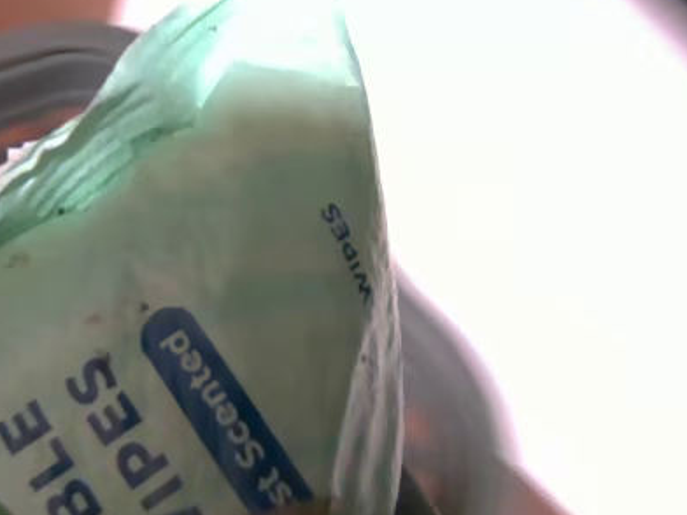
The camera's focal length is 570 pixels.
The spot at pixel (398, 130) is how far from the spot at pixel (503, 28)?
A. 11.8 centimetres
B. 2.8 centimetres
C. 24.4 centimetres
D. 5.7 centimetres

A

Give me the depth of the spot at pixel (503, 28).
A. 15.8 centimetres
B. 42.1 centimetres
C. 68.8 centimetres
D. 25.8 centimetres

B

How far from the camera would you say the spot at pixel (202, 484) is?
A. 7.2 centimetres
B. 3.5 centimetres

A

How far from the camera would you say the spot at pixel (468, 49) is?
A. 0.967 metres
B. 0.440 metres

B

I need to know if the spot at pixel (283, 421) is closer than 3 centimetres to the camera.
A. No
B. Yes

A

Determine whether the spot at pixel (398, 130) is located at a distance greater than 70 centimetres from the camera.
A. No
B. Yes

A

